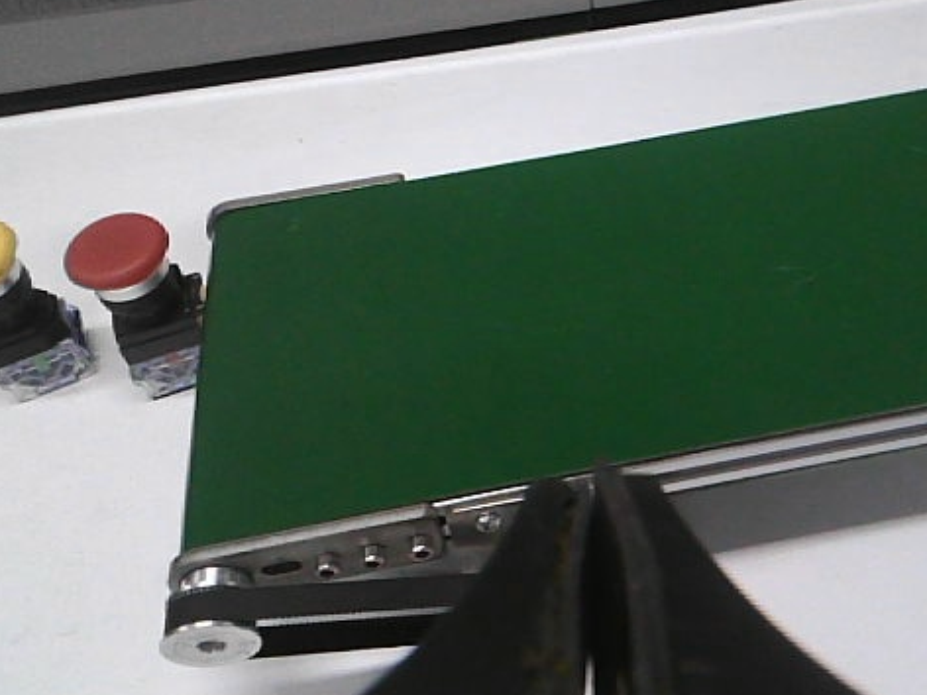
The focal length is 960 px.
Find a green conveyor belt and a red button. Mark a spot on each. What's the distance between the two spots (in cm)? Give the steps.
Green conveyor belt: pixel (517, 322), depth ≈ 33.9 cm
Red button: pixel (116, 254), depth ≈ 36.7 cm
Difference across the image ≈ 15.5 cm
Depth difference = 36.7 − 33.9 = 2.8 cm
Straight-line distance = √(difference across the image² + depth difference²) = √(15.5² + 2.8²) = 15.8 cm
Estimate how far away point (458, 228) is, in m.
0.371
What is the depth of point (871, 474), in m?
0.366
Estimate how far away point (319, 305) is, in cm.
35.1
